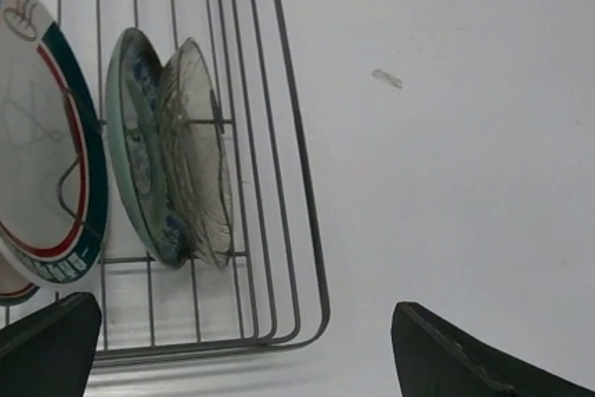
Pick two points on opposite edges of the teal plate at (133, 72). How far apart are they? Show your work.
Physical size ≈ 13.0 cm
Edges: (123, 32), (158, 258)
Apparent size = √((158 − 123)² + (258 − 32)²) = 229 px
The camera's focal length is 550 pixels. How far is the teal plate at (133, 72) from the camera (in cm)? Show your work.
Distance = focal length × physical size / apparent size = 550 × 13.0 / 229 = 31.2 cm
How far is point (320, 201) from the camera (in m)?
0.447
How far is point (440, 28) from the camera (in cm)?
54.2
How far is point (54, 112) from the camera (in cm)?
35.1
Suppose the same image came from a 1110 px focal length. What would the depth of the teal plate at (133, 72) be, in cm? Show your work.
Distance = focal length × physical size / apparent size = 1110 × 13.0 / 229 = 63.0 cm
